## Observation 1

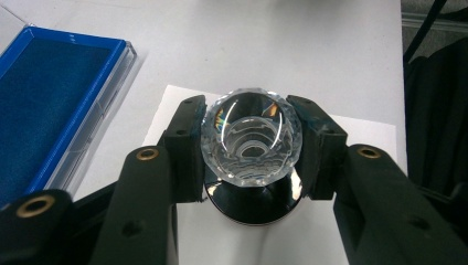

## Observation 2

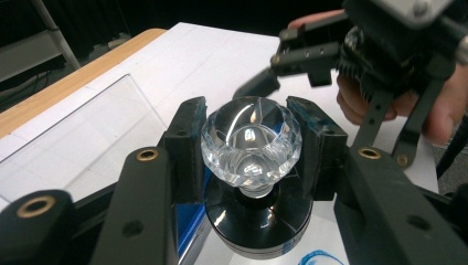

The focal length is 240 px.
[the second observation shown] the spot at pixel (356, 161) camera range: 2.9 in
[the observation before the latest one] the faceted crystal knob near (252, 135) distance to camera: 3.5 in
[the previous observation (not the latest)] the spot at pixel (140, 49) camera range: 7.3 in
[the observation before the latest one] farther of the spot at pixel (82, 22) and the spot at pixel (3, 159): The spot at pixel (82, 22)
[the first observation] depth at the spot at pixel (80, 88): 6.0 in
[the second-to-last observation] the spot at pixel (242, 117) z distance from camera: 3.6 in
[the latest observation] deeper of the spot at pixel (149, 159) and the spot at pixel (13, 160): The spot at pixel (13, 160)
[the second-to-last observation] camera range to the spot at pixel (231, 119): 3.6 in
